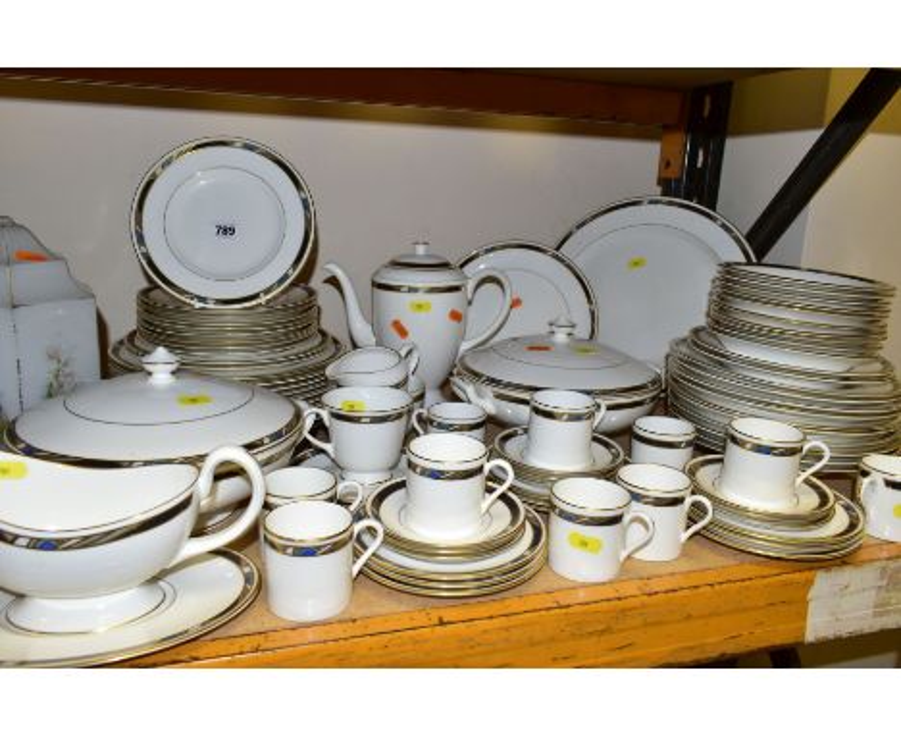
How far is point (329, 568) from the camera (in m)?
0.678
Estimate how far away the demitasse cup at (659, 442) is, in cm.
90.6
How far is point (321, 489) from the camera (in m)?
0.792
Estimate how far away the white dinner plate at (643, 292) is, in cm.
127.3
